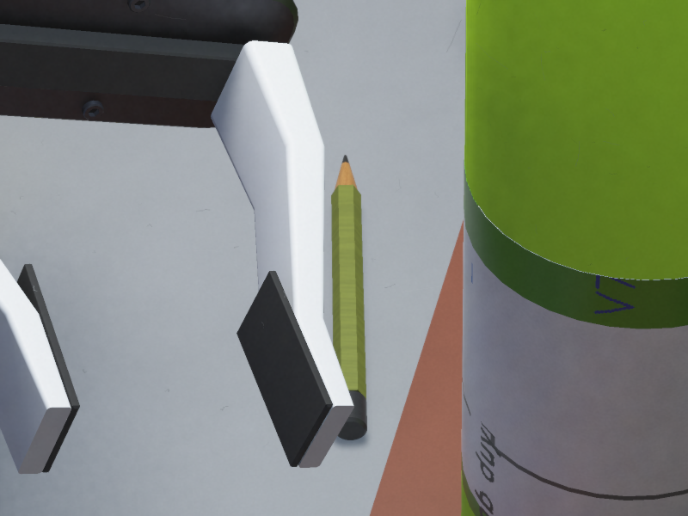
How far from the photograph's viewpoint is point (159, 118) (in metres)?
0.528

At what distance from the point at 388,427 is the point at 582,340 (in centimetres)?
17.3

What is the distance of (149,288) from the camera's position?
0.771 meters

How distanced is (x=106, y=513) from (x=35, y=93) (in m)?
0.220

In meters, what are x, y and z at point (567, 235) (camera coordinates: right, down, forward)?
(0.053, -0.005, 0.535)

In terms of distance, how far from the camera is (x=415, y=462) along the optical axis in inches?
27.78

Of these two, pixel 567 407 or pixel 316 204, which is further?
pixel 567 407

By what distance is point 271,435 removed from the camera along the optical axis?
0.717 m

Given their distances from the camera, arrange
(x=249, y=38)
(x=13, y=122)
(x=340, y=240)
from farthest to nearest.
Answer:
(x=13, y=122) → (x=340, y=240) → (x=249, y=38)

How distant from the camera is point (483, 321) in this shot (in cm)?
58.0

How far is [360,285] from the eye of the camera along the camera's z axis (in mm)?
759

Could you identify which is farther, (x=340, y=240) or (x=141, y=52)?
(x=340, y=240)

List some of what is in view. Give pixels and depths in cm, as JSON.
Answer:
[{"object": "pencil", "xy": [349, 297], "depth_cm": 75.0}]

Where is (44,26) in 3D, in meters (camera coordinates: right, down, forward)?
(-0.066, -0.051, 0.494)

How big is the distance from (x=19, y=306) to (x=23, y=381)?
1.6 centimetres

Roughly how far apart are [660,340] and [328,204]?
0.876ft

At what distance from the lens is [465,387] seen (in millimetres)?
614

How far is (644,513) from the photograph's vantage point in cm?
59.3
